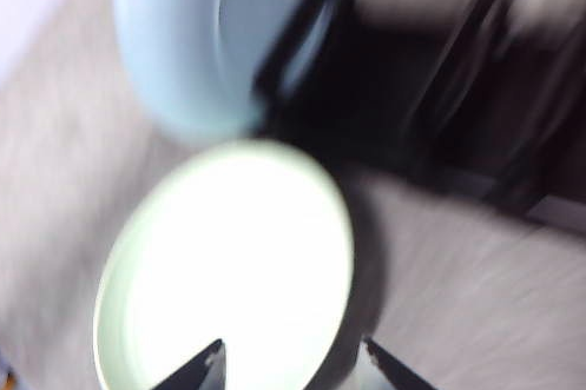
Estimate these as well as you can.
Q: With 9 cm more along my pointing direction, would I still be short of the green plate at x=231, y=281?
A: Yes.
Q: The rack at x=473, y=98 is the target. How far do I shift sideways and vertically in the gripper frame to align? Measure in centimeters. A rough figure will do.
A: Right 10 cm / up 4 cm.
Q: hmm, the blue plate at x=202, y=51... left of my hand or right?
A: Left.
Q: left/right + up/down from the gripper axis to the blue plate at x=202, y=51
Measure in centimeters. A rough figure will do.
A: Left 5 cm / up 7 cm.
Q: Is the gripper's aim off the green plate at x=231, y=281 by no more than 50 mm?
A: No.
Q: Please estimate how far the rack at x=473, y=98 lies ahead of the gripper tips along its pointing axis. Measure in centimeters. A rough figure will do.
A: Roughly 19 cm.
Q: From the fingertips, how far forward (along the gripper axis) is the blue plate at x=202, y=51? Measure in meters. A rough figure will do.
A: Roughly 0.18 m.
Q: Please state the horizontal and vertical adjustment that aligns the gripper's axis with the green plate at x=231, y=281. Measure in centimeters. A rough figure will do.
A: Left 4 cm / down 8 cm.
